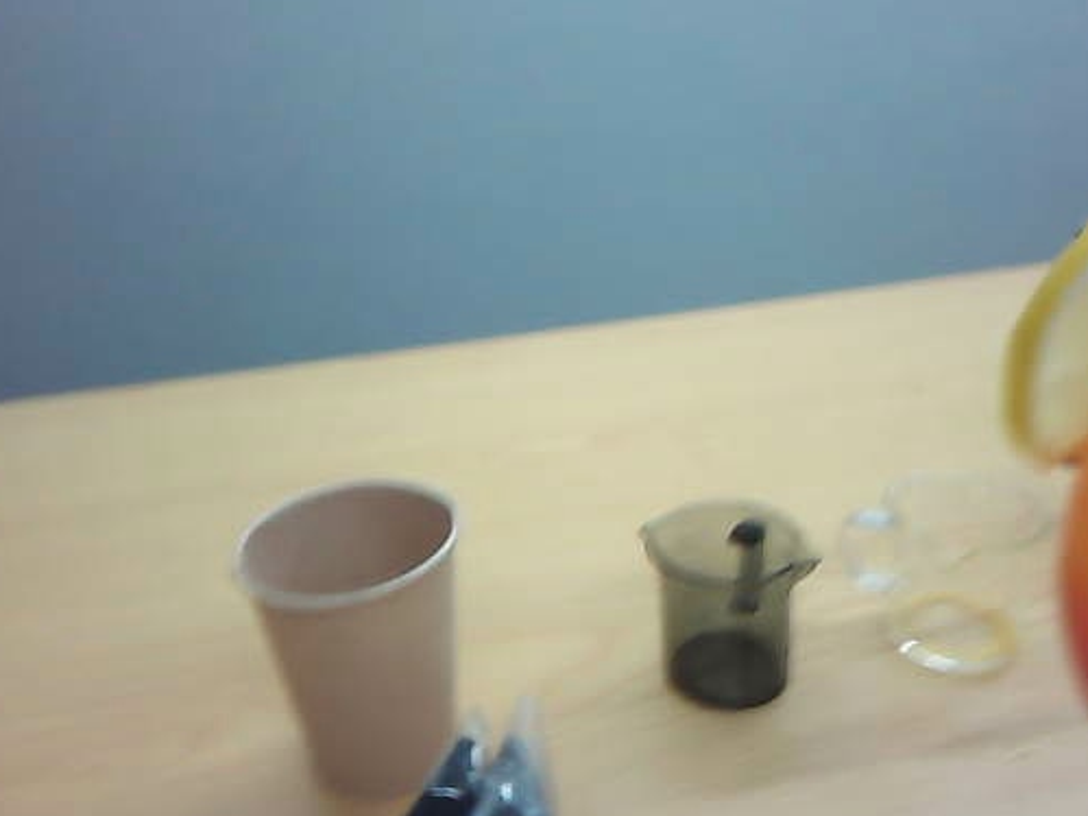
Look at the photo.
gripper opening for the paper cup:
2.4 in.
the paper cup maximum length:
4.2 in.
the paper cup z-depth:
14.1 in.
